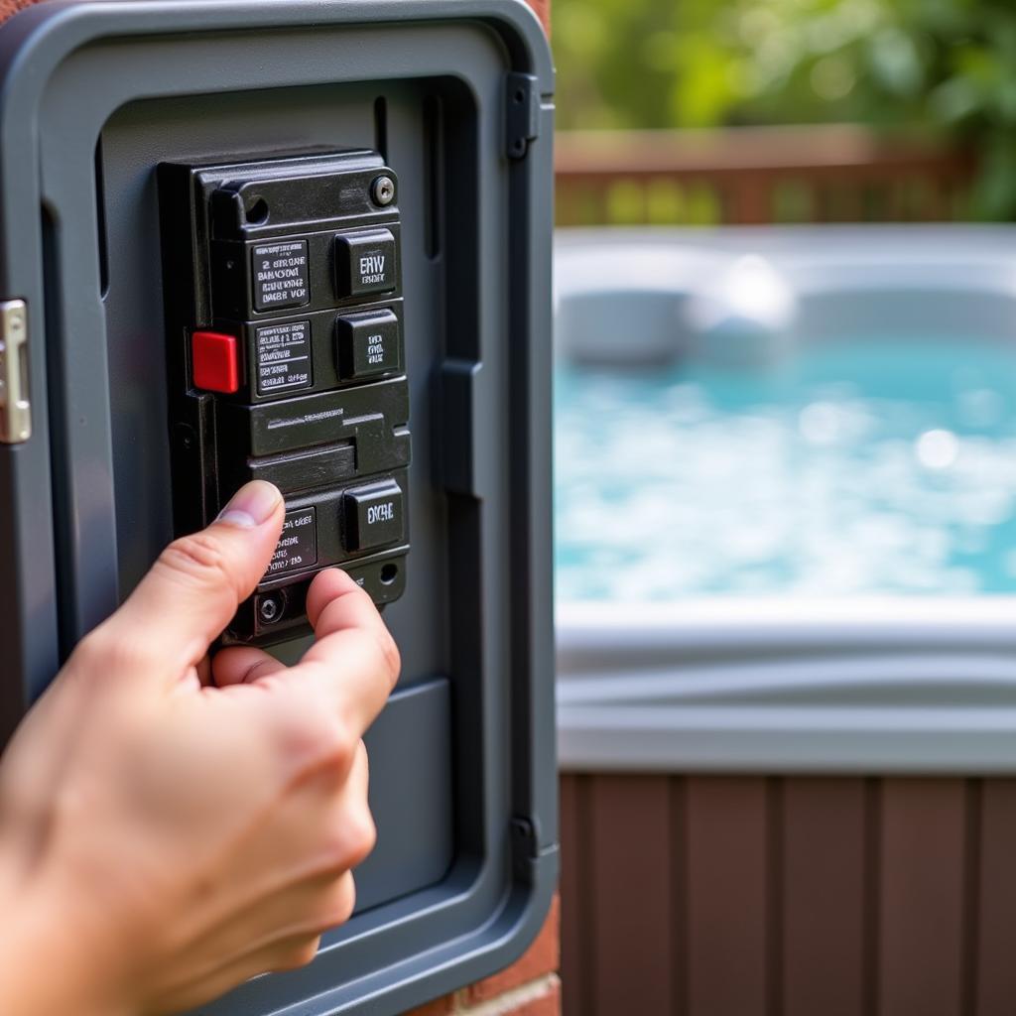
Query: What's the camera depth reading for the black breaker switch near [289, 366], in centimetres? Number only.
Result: 85.6
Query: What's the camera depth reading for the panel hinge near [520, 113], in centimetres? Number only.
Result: 93.7
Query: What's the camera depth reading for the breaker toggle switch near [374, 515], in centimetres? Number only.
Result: 89.9
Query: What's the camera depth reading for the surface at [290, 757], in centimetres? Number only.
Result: 76.4
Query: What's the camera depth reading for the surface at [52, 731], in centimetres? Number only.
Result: 76.0
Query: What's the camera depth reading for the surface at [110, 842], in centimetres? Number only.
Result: 74.3
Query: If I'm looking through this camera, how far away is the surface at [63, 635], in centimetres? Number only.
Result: 83.0
